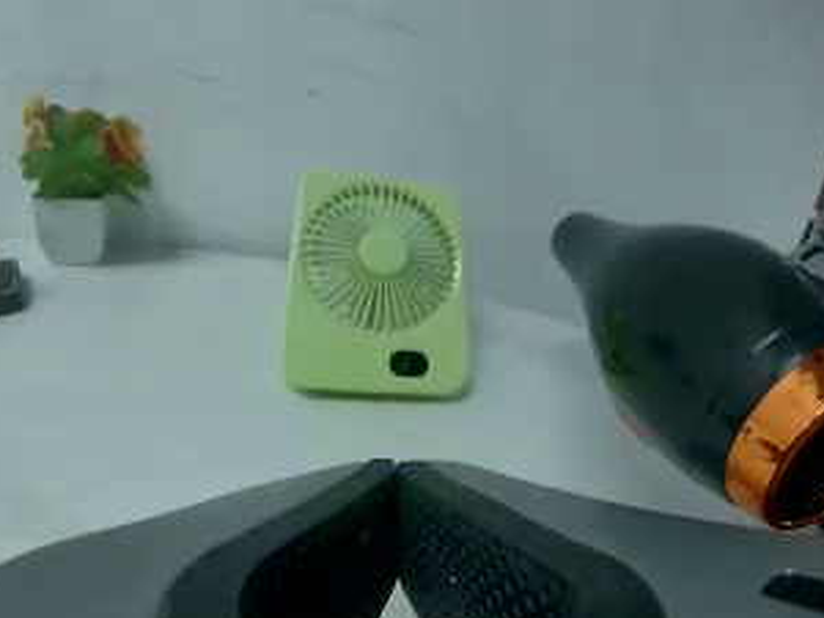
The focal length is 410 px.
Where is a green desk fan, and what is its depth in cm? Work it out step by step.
Position in the image: (377, 262)
Opposite edges: (374, 395), (382, 181)
Apparent span = sqrt((382 - 374)^2 + (395 - 181)^2) = 214 px
Actual span: about 15.3 cm
Distance from the camera = focal length * actual span / apparent span = 410 * 15.3 / 214 = 29.3 cm
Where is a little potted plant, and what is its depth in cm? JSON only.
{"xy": [83, 155], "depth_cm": 28.6}
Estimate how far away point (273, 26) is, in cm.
36.4
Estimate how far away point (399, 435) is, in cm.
24.7
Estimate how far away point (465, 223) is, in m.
0.520
